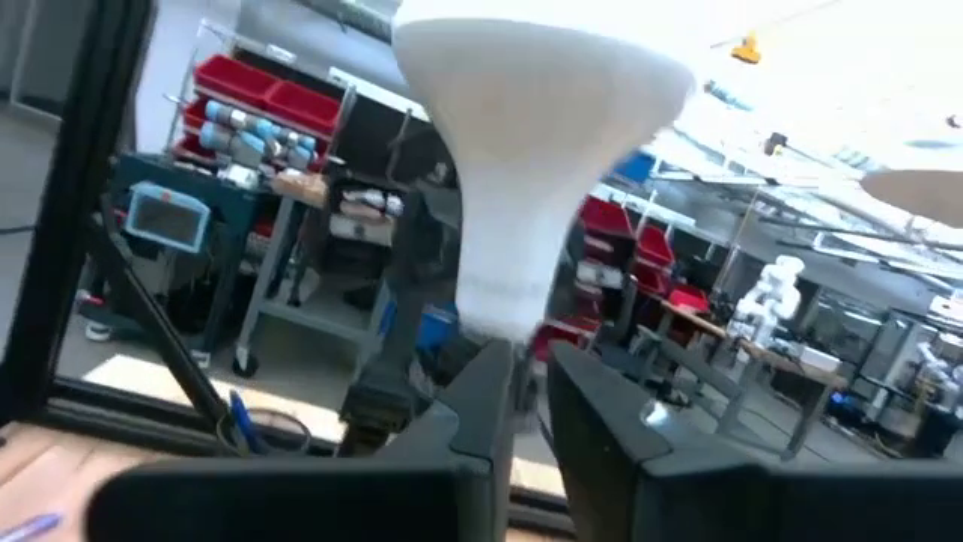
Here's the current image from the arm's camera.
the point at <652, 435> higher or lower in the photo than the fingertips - Lower
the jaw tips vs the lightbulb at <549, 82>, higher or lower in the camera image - Lower
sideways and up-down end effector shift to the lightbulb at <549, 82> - Right by 0.3 in and up by 2.3 in
